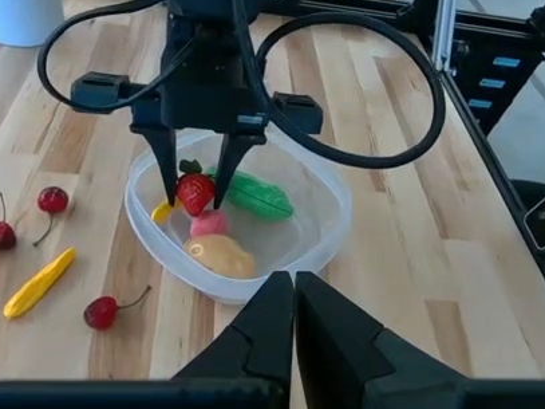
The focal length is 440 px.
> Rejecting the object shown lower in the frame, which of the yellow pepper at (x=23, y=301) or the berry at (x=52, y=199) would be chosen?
the berry
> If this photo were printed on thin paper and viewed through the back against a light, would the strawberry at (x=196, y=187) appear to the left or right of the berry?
left
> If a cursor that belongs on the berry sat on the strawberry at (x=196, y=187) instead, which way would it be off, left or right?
right
